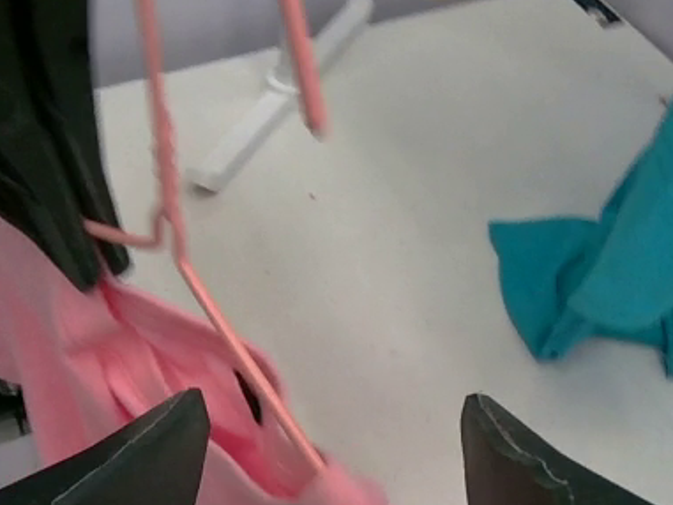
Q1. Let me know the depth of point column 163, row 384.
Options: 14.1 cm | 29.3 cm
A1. 29.3 cm

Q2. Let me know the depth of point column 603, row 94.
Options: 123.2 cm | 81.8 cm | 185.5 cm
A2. 81.8 cm

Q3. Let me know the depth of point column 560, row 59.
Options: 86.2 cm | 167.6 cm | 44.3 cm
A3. 86.2 cm

